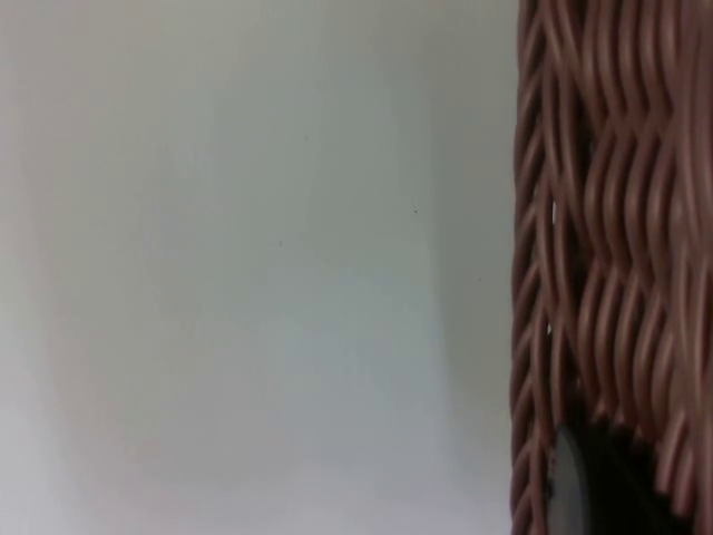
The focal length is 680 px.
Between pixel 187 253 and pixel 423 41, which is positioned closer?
pixel 187 253

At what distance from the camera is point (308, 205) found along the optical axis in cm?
26.6

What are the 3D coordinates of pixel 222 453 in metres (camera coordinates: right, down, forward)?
(-0.052, 0.065, 0.258)

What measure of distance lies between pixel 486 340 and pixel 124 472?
0.157 metres

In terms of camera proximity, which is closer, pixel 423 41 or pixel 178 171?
pixel 178 171

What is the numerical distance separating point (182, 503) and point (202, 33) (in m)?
0.170

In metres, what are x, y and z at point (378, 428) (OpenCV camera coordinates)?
(0.007, 0.062, 0.284)

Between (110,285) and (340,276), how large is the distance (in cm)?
8.6

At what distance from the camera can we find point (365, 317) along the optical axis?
279 millimetres

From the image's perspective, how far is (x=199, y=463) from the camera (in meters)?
0.254

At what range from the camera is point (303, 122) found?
26.4cm

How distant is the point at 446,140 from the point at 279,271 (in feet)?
0.301

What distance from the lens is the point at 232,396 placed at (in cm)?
25.8

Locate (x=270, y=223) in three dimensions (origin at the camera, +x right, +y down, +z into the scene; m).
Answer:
(-0.035, -0.021, 0.261)

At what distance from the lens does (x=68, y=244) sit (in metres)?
0.232

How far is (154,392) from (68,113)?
10.0 cm

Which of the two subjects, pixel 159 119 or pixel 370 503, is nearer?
pixel 159 119

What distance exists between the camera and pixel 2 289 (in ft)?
0.737

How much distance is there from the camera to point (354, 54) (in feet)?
0.890

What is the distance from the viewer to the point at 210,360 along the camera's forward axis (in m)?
0.254

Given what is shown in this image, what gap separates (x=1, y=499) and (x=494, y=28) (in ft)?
0.859
